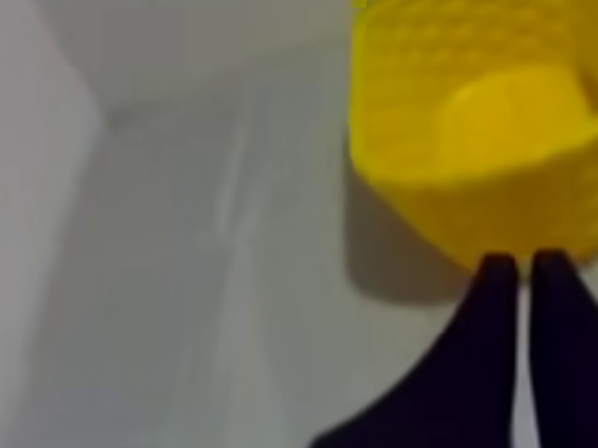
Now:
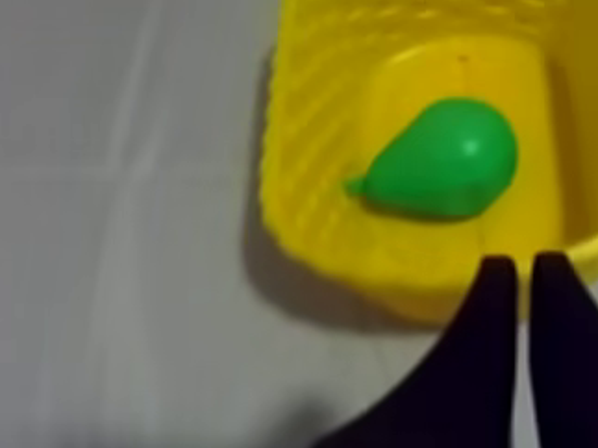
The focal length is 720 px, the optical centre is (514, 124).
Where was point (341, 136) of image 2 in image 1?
[417, 151]
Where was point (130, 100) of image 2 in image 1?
[234, 180]
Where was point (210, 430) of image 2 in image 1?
[327, 403]
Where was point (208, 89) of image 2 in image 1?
[301, 158]
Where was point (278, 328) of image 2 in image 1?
[383, 310]
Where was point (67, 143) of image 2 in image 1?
[182, 221]
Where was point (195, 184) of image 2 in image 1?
[298, 224]
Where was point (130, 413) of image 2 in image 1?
[253, 407]
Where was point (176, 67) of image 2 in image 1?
[271, 149]
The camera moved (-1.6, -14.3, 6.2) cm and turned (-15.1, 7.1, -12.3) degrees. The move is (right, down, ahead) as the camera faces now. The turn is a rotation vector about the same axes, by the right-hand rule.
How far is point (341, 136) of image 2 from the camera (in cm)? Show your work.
Match in image 1: (417, 151)
Lens distortion: small
Corrected for the turn = (417, 151) rotated by (15.1, -7.1, 12.3) degrees = (337, -75)
Parallax in y = -75 - 136 = -211 px
Pixels from centre = -75 - 124 = -199 px
Depth = (focal length * move down - pixels from centre * move ahead) / parallax = (720 * (-14.3) - (-199) * 6.2) / (-211) = (-10296 - (-1233.8)) / (-211) = -9062.2 / (-211) = 42.9 cm
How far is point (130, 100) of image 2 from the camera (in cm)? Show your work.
Match in image 1: (234, 180)
Lens distortion: too large to triangulate
Depth ≈ 47.9 cm
